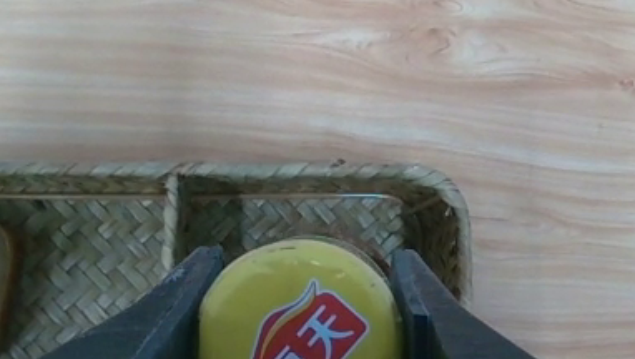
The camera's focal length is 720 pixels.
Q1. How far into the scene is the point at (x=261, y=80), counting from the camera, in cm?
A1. ~31.2 centimeters

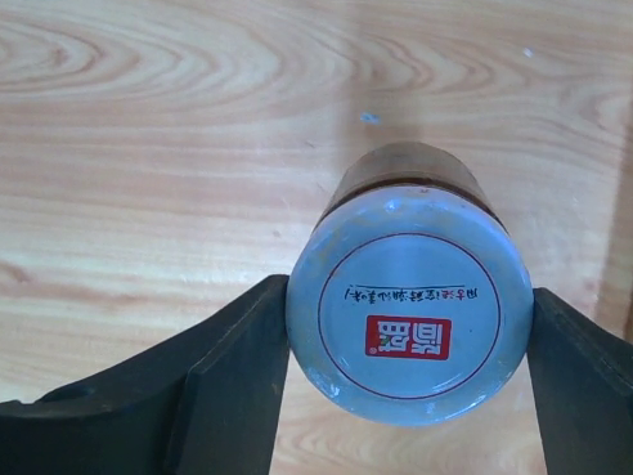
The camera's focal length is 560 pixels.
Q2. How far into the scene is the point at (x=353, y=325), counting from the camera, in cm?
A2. ~13.4 centimeters

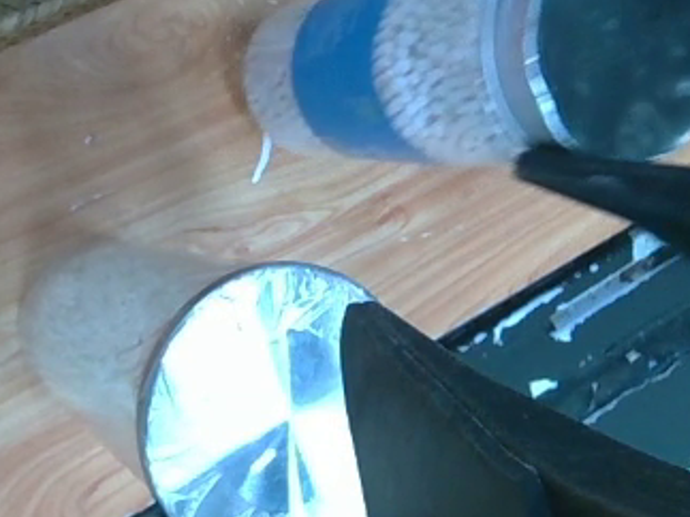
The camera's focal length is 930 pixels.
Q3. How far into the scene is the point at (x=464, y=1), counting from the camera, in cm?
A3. ~22.4 centimeters

